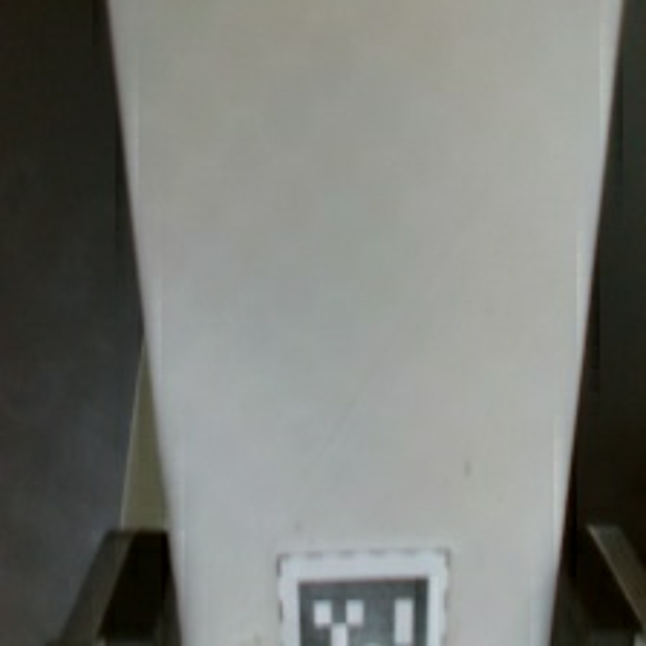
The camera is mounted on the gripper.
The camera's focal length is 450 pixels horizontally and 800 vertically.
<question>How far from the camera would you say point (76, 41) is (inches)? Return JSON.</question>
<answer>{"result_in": 7.5}</answer>
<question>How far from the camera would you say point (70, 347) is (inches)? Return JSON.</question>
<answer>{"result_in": 8.7}</answer>
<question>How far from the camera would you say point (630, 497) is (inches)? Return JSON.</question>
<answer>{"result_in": 13.8}</answer>
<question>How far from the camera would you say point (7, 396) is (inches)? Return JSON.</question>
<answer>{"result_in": 8.6}</answer>
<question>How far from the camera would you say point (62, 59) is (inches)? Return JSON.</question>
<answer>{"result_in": 7.5}</answer>
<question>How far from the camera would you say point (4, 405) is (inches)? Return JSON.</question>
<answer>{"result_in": 8.6}</answer>
